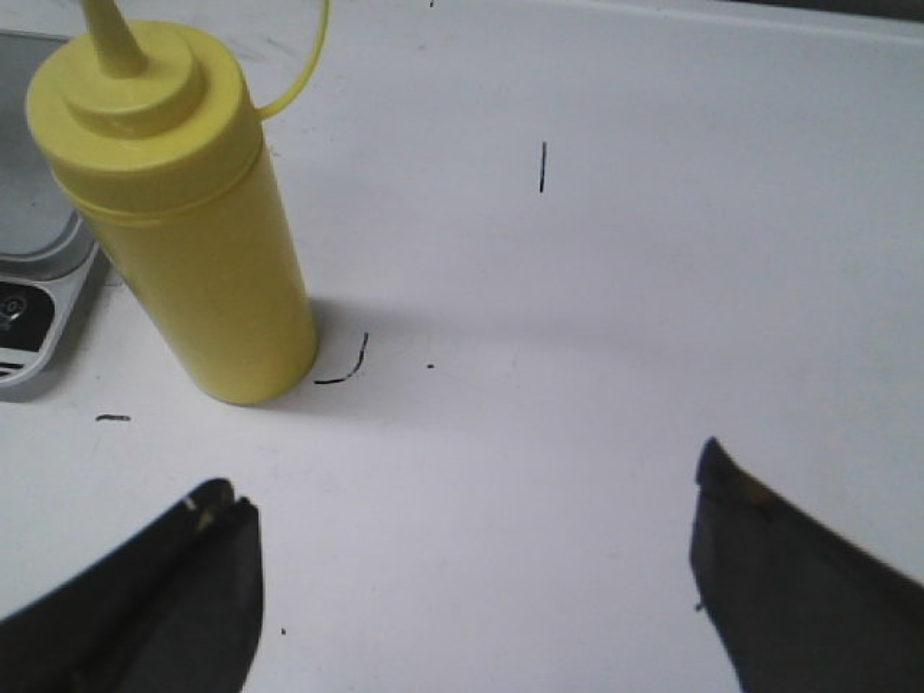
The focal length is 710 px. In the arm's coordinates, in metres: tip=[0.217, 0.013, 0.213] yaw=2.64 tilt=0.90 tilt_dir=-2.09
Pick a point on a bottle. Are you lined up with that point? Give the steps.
Bottle: pixel (142, 116)
Spot straight below the gripper: (463, 666)
Offset right in the image ~ -0.087 m
Offset up in the image ~ 0.118 m
Image right, in the arm's axes = (cos(yaw), sin(yaw)) = (cos(2.64), sin(2.64)) = (-0.877, 0.481)
Image up, in the arm's axes = (-sin(yaw), cos(yaw)) = (-0.481, -0.877)
Move = offset right * image right + offset up * image up = -0.087 * (-0.877, 0.481) + 0.118 * (-0.481, -0.877) = (0.020, -0.145) m
Target = tip + move = (0.217, 0.013) + (0.020, -0.145) = (0.237, -0.132) m
Distance to move = sqrt(0.020**2 + (-0.145)**2) = 0.146 m
Lined up (within 0.02 m)? 0.146 >= 0.02, so no
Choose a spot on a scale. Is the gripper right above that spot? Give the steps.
Scale: pixel (46, 244)
Spot straight below the gripper: (463, 666)
Offset right in the image ~ -0.191 m
Offset up in the image ~ 0.174 m
Image right, in the arm's axes = (cos(yaw), sin(yaw)) = (cos(2.64), sin(2.64)) = (-0.877, 0.481)
Image up, in the arm's axes = (-sin(yaw), cos(yaw)) = (-0.481, -0.877)
Move = offset right * image right + offset up * image up = -0.191 * (-0.877, 0.481) + 0.174 * (-0.481, -0.877) = (0.084, -0.244) m
Target = tip + move = (0.217, 0.013) + (0.084, -0.244) = (0.301, -0.231) m
Distance to move = sqrt(0.084**2 + (-0.244)**2) = 0.258 m
Lined up (within 0.02 m)? 0.258 >= 0.02, so no
